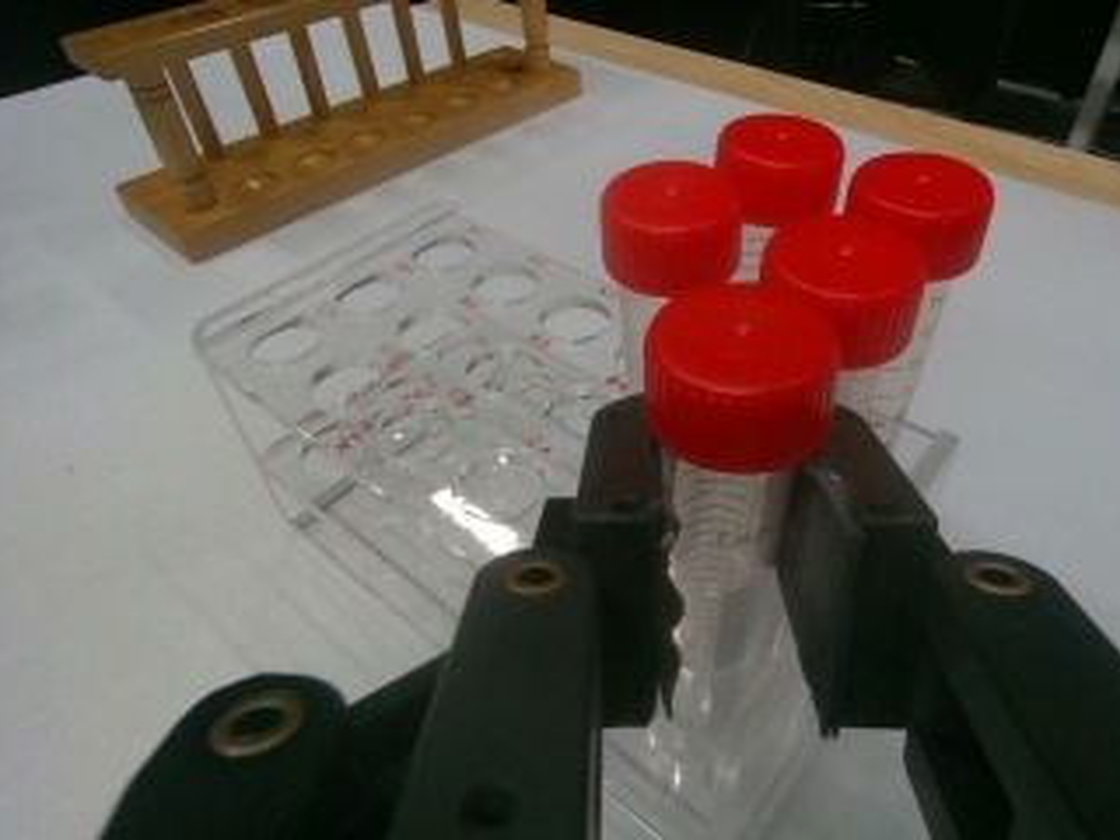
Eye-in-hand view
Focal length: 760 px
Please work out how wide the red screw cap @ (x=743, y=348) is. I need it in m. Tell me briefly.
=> About 0.017 m, judging by the image.
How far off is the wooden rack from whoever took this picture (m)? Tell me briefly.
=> I'd say 0.343 m.
